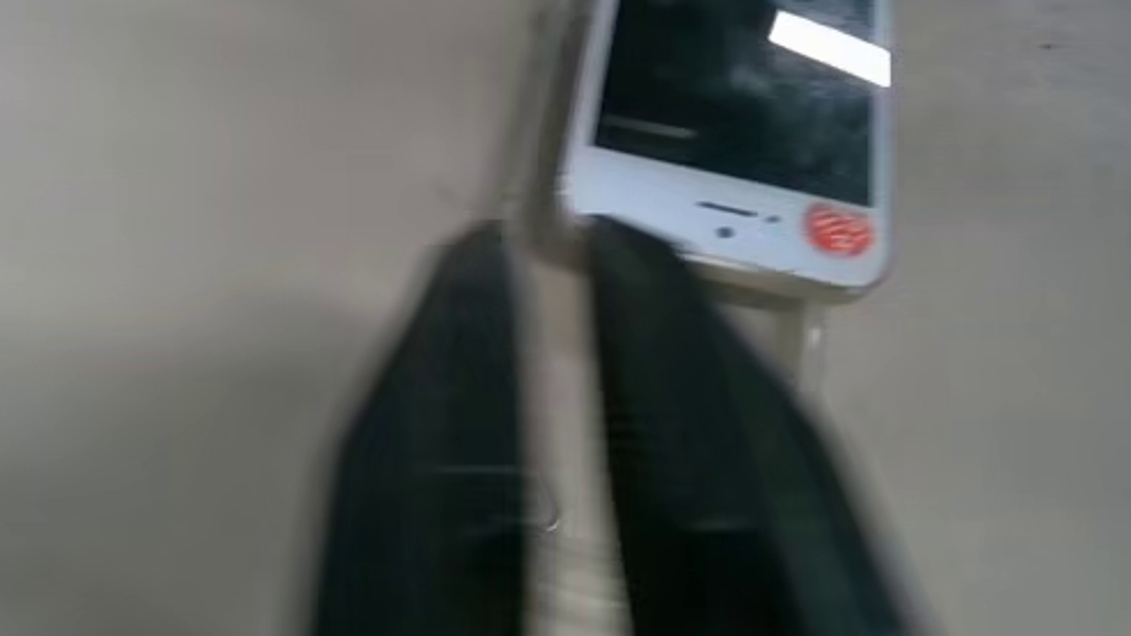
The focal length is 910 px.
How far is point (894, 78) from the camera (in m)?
0.193
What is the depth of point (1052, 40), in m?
0.199
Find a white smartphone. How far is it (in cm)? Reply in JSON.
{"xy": [731, 106], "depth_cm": 16.5}
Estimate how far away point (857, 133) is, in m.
0.162
